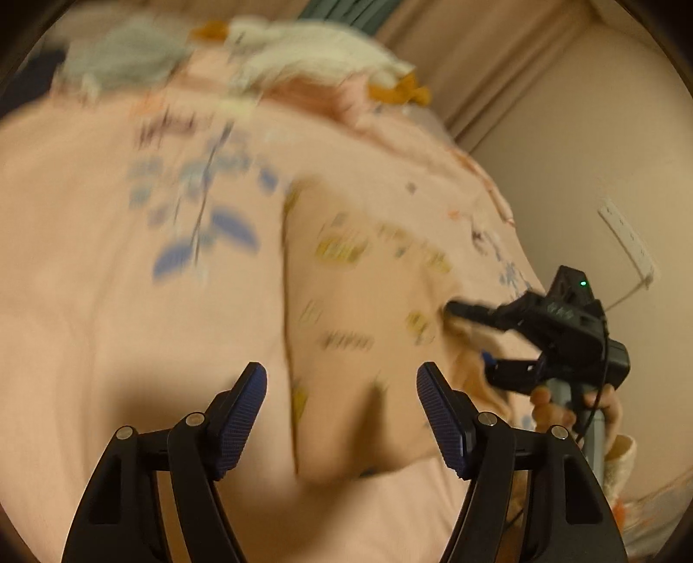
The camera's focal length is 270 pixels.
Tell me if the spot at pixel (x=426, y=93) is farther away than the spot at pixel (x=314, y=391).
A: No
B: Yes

B

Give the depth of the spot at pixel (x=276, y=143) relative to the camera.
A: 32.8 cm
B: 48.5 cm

A

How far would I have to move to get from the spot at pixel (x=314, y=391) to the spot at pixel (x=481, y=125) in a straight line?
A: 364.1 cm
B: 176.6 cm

B

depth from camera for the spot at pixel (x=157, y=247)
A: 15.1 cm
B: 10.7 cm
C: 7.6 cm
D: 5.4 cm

A

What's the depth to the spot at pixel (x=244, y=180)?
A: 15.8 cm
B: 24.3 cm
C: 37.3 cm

B

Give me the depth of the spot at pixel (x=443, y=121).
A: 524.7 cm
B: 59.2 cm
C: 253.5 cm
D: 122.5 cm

D

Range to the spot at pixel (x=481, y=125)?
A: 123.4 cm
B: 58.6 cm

A

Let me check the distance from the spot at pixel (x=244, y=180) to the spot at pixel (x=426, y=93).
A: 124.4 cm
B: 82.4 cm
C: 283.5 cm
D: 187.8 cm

A

